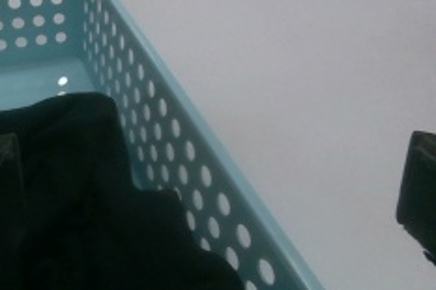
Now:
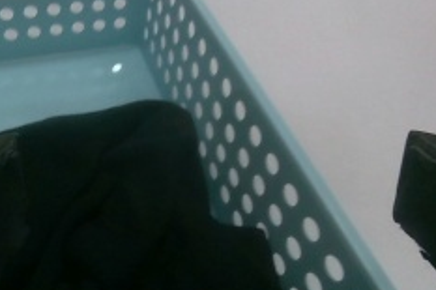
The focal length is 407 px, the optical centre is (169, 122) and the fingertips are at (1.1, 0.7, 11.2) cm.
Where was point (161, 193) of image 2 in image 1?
[83, 165]
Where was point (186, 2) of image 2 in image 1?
[114, 15]
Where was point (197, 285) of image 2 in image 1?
[113, 238]
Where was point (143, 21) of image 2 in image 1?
[81, 35]
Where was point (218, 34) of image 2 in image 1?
[141, 41]
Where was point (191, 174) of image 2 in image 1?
[114, 151]
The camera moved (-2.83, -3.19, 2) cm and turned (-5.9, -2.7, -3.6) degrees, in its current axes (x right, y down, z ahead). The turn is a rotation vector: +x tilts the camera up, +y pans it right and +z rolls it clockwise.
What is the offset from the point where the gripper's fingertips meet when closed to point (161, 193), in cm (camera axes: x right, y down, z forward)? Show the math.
In image 1: (83, 165)
Lens distortion: small
Corrected for the turn = (83, 165) rotated by (5.9, 2.7, 3.6) degrees = (102, 118)
Disparity in y = 118 - 193 = -75 px
Pixels from centre = 118 - 122 = -4 px
Depth = (focal length · move down - pixels from centre · move ahead) / disparity = (407 · (-3.19) - (-4) · 2) / (-75) = (-1298.33 - (-8)) / (-75) = -1290.33 / (-75) = 17.2 cm
Right of the camera = (x - centre x) · depth / focal length = (161 - 169) · 17.2 / 407 = -0.3 cm
Down from the camera = (y - centre y) · depth / focal length = (193 - 122) · 17.2 / 407 = 3.0 cm
Offset = (right, down, depth) - fingertips = (-0.3, 3.0, 17.2) - (1.1, 0.7, 11.2) = (-1.4, 2.3, 6.0) cm
Between the fingers? no
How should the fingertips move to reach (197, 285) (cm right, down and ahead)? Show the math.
In image 1: (113, 238)
Lens distortion: small
Corrected for the turn = (113, 238) rotated by (5.9, 2.7, 3.6) degrees = (128, 190)
Disparity in y = 190 - 285 = -95 px
Pixels from centre = 190 - 122 = 68 px
Depth = (focal length · move down - pixels from centre · move ahead) / disparity = (407 · (-3.19) - 68 · 2) / (-95) = (-1298.33 - 136) / (-95) = -1434.33 / (-95) = 15.1 cm
Right of the camera = (x - centre x) · depth / focal length = (197 - 169) · 15.1 / 407 = 1.0 cm
Down from the camera = (y - centre y) · depth / focal length = (285 - 122) · 15.1 / 407 = 6.0 cm
Offset = (right, down, depth) - fingertips = (1.0, 6.0, 15.1) - (1.1, 0.7, 11.2) = (-0.1, 5.3, 3.9) cm
Between the fingers? no
